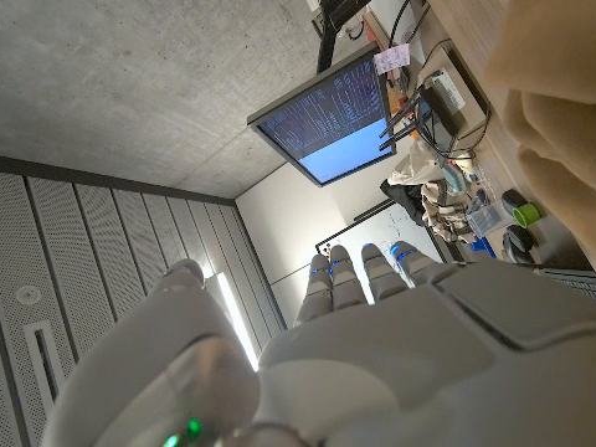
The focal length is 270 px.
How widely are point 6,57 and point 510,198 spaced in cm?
155.5

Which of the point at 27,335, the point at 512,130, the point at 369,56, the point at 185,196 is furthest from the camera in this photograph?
the point at 185,196

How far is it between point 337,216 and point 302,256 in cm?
46.3

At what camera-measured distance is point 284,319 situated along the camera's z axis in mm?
2502

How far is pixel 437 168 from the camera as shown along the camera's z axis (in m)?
1.257

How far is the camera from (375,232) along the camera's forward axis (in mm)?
2033

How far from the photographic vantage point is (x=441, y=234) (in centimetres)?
145.4

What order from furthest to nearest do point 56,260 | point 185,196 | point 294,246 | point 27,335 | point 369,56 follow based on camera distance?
point 294,246 → point 185,196 → point 56,260 → point 27,335 → point 369,56

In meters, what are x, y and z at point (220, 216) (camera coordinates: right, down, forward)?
(-0.698, -0.051, 2.453)

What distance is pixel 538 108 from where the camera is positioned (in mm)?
147

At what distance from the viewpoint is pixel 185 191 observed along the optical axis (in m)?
2.205

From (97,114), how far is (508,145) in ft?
4.999

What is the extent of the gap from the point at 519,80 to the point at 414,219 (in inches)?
60.90

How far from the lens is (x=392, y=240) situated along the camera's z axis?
1983 millimetres

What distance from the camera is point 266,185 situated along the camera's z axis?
2700mm

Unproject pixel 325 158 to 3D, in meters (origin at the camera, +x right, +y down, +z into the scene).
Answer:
(0.107, -0.231, 1.087)

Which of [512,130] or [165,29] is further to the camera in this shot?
[165,29]

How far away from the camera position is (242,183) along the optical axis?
257.2 cm

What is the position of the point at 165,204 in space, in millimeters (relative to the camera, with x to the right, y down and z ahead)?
(-941, -122, 1945)

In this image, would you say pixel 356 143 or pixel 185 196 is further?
pixel 185 196

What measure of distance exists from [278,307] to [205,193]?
1160mm

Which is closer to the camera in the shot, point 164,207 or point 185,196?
point 164,207

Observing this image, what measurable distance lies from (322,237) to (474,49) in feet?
6.714
